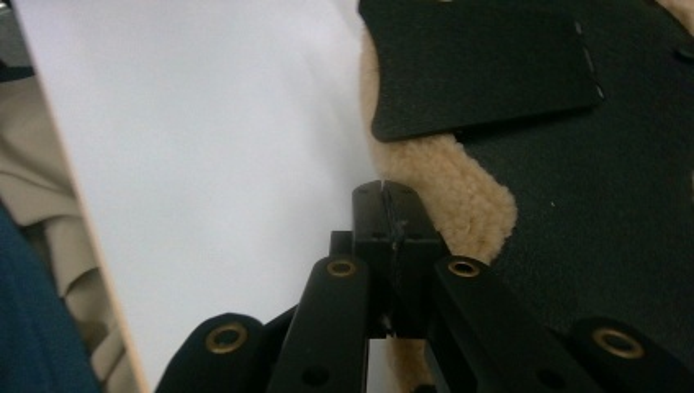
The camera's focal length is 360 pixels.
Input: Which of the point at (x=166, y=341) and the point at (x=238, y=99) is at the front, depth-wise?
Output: The point at (x=166, y=341)
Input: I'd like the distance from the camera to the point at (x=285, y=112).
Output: About 137 millimetres
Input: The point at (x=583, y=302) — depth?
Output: About 89 millimetres
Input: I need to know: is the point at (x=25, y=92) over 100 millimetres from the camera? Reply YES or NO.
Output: YES
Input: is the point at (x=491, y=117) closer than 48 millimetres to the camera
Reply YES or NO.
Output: NO
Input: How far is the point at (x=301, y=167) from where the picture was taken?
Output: About 130 millimetres
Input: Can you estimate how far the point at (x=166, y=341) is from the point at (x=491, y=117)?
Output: About 121 millimetres
